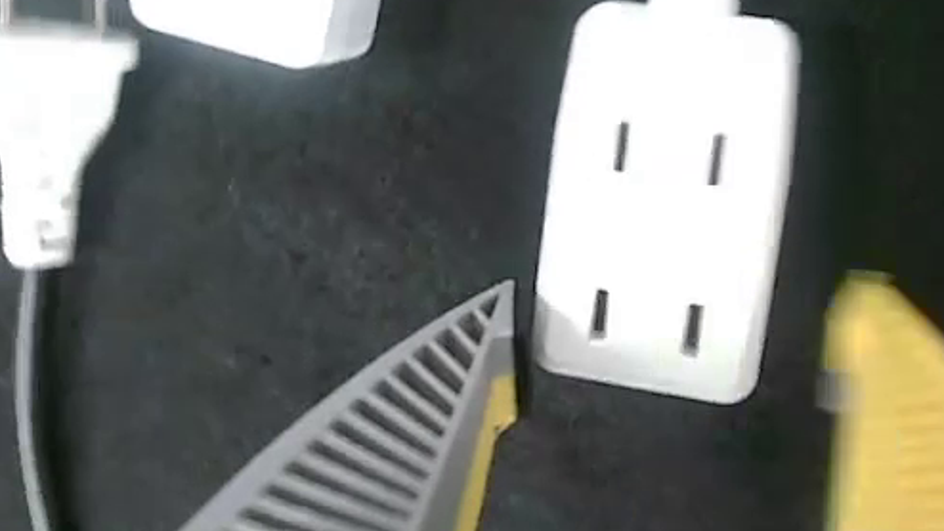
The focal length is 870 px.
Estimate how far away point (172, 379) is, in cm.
15.2
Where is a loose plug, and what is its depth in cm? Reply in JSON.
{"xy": [48, 109], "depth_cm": 13.3}
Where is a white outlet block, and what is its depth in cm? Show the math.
Location: (667, 169)
Opposite edges: (552, 156), (788, 192)
Span in pixels = √((788 - 552)² + (192 - 156)²) = 239 px
Physical span ≈ 3.1 cm
Depth = focal length · physical span / span in pixels = 870 · 3.1 / 239 = 11.3 cm
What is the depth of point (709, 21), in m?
0.11
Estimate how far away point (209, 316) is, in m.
0.15
